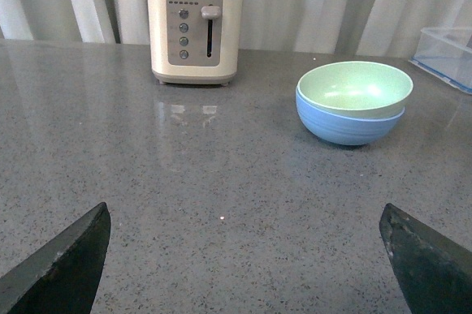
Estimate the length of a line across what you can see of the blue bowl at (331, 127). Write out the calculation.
True size ≈ 10.9 cm
Edge pixels: (298, 114), (390, 129)
Size in the image = √((390 − 298)² + (129 − 114)²) = 93 px
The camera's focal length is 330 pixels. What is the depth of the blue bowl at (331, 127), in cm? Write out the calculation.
Distance = focal length × true size ÷ size in the image = 330 × 10.9 ÷ 93 = 38.7 cm
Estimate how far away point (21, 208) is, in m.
0.304
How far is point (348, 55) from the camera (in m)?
0.782
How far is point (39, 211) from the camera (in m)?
0.301
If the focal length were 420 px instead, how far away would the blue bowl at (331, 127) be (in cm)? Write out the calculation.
Distance = focal length × true size ÷ size in the image = 420 × 10.9 ÷ 93 = 49.2 cm
